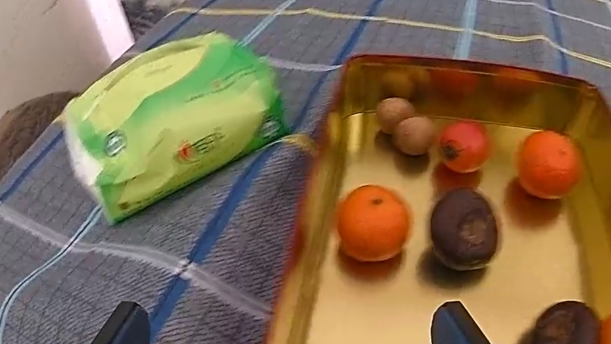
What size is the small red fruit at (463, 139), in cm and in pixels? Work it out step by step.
True size: about 3.0 cm
Opposite edges: (459, 121), (470, 172)
Size in pixels = sqrt((470 - 459)^2 + (172 - 121)^2) = 52 px
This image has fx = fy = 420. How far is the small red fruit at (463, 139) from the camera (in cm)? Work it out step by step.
Distance = focal length * true size / size in pixels = 420 * 3.0 / 52 = 24.2 cm
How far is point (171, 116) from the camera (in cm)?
23.4
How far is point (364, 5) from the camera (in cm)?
42.4
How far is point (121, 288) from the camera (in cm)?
19.1
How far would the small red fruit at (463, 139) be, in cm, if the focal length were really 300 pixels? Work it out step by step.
Distance = focal length * true size / size in pixels = 300 * 3.0 / 52 = 17.3 cm
